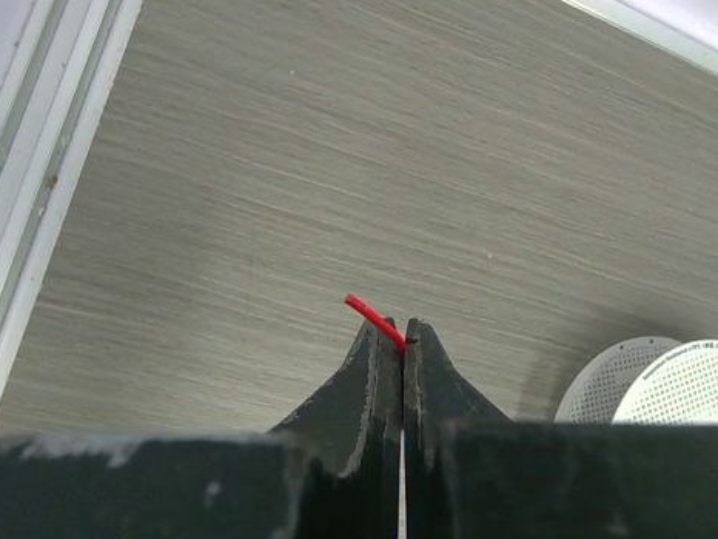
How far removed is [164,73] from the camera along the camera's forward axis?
40.4 centimetres

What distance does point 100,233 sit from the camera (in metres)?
0.388

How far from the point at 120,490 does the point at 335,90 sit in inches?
16.61

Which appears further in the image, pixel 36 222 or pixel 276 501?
pixel 36 222

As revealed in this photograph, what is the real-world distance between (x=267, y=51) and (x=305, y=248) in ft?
0.458

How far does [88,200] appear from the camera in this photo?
387 mm

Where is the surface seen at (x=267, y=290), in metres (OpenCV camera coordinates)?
(-0.060, 0.014, 0.409)

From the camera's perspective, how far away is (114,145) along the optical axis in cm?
39.3

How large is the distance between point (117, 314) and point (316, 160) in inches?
6.39

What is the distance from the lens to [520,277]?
1.497 ft

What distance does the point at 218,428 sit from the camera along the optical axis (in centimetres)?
39.5

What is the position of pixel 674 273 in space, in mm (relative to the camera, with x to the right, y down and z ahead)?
(269, 3, 493)

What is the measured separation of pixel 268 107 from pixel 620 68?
0.301 m

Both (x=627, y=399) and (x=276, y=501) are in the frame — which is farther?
(x=627, y=399)

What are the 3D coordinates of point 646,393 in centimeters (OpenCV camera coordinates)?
(19.8, 8.6, 40.1)

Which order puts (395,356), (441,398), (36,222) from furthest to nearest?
(36,222)
(395,356)
(441,398)

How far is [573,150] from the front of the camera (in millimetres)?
478

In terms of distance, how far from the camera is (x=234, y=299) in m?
0.404

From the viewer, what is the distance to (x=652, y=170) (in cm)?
49.6

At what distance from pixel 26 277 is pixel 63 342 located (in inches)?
1.75

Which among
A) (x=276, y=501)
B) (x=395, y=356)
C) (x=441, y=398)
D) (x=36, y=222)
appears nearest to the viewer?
(x=276, y=501)

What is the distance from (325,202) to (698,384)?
11.62 inches

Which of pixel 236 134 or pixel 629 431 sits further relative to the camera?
pixel 236 134
